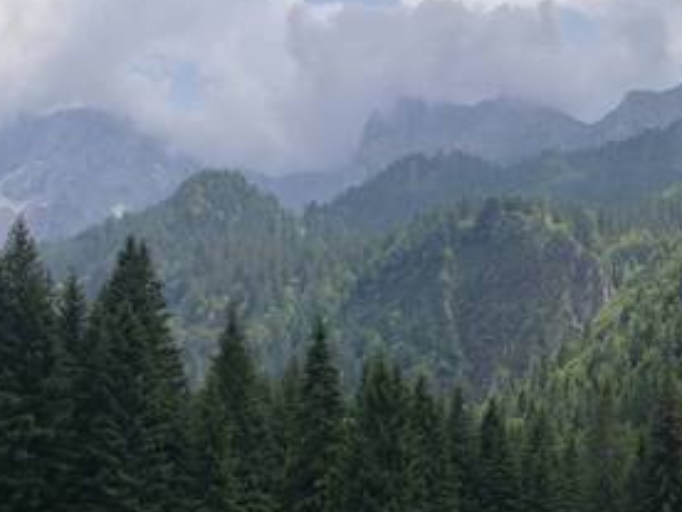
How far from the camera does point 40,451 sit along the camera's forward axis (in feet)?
269

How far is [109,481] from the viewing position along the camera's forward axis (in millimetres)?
81215

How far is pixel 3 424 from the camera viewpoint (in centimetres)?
8012

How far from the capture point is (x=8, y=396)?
80.7 meters

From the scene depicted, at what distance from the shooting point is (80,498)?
81310mm
